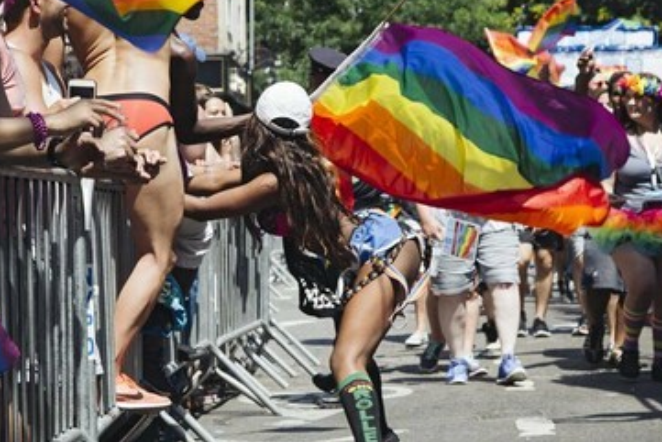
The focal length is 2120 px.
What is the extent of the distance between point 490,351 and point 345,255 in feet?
26.2

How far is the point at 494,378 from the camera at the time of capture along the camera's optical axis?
14.5 meters

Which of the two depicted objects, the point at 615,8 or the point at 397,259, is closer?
the point at 397,259

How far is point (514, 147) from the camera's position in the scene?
32.6 ft

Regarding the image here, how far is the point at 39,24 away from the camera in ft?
27.8

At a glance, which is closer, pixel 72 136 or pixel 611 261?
pixel 72 136

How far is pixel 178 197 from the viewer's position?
8.80 meters

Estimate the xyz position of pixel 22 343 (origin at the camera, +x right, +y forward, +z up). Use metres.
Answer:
(-0.98, 6.80, -0.39)

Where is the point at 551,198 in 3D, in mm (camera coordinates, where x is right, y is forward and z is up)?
(1048, 10097, 105)

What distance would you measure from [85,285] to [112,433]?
1.78 m

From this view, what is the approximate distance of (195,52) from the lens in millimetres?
10675

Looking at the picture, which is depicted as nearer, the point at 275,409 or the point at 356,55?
the point at 356,55

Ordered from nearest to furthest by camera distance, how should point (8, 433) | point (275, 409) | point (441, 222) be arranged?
point (8, 433)
point (275, 409)
point (441, 222)

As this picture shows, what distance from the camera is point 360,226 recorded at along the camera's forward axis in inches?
360

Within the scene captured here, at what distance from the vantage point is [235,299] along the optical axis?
14.0 metres

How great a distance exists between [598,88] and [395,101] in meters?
2.74

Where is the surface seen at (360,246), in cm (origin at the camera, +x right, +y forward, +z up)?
(13, 907, -11)

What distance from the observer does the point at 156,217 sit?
8.78 meters

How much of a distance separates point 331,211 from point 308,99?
0.50 m

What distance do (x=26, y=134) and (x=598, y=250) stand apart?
993 centimetres

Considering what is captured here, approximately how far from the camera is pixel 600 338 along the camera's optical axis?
605 inches

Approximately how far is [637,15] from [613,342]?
39608mm

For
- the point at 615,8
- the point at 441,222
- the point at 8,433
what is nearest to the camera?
the point at 8,433
